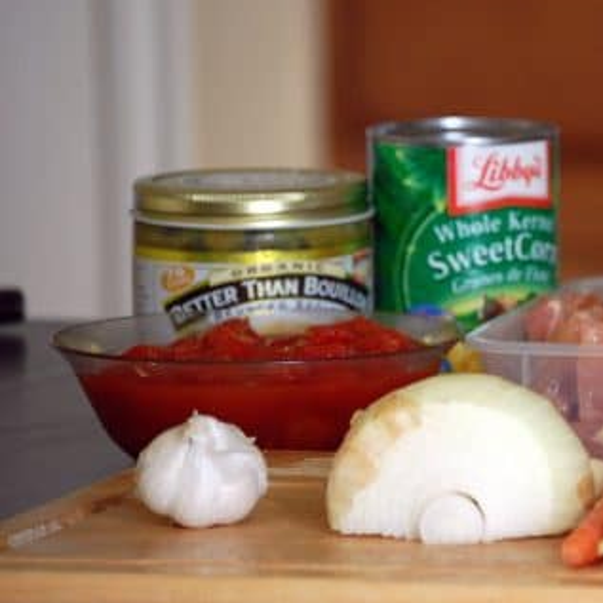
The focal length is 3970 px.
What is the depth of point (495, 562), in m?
1.303
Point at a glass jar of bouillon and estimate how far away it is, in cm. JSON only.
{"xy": [252, 242], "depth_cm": 153.4}
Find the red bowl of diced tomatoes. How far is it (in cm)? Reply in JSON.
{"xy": [252, 371], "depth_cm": 145.2}
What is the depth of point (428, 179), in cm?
157.7
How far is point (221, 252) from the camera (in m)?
1.536
